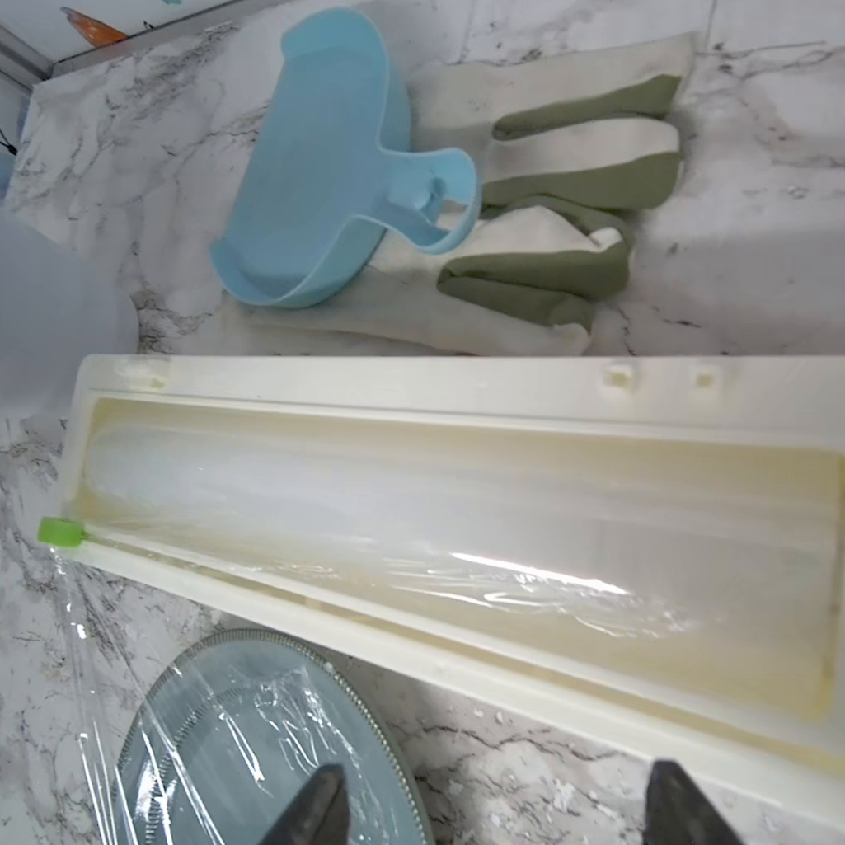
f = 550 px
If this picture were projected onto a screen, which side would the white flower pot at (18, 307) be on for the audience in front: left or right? Left
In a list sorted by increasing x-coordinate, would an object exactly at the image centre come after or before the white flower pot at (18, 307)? After
